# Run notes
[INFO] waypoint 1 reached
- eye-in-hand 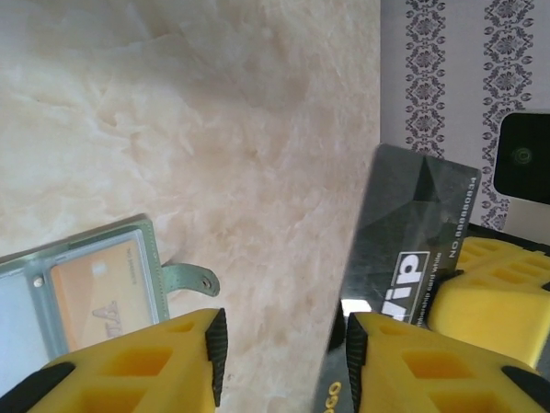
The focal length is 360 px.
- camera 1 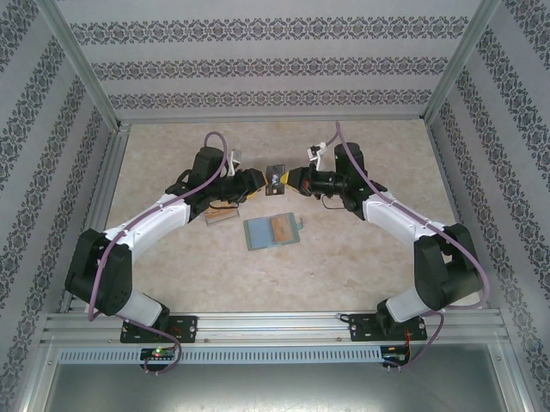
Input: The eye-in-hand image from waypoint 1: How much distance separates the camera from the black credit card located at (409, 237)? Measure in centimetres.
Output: 10.1
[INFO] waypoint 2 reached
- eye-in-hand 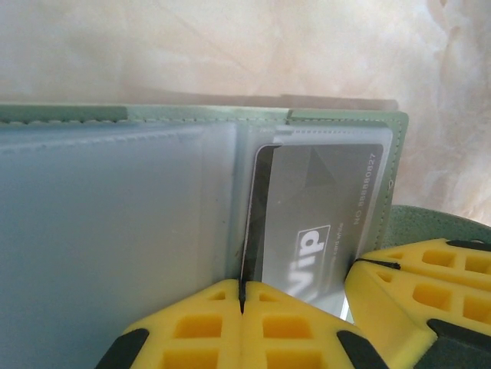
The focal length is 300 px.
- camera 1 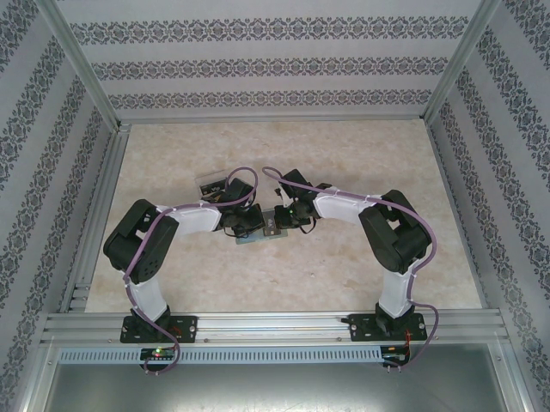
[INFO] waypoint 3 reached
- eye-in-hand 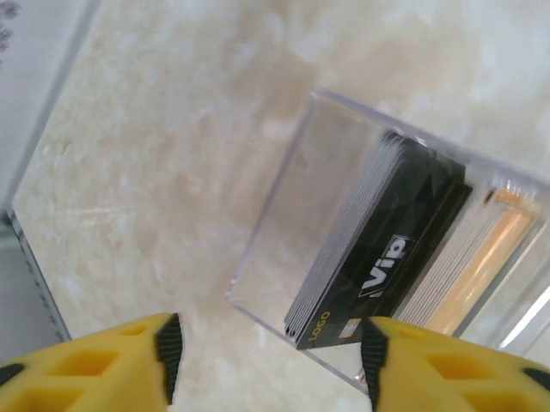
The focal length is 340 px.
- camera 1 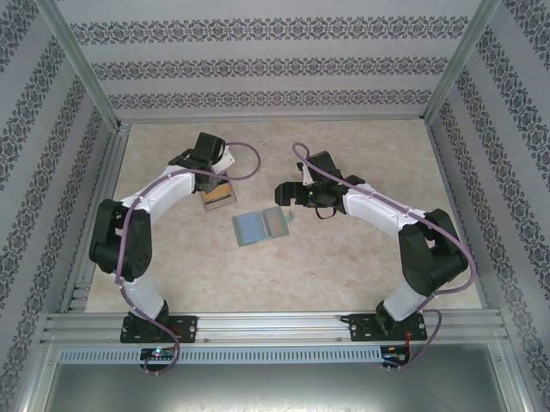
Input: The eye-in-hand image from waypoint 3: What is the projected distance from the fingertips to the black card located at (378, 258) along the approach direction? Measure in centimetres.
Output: 4.0
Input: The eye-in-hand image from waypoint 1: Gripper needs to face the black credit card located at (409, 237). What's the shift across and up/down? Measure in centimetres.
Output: 3.4 to the right; 1.7 up
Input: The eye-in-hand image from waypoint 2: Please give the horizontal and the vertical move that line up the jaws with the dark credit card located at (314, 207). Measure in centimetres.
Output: 2.3 to the right; 2.2 up
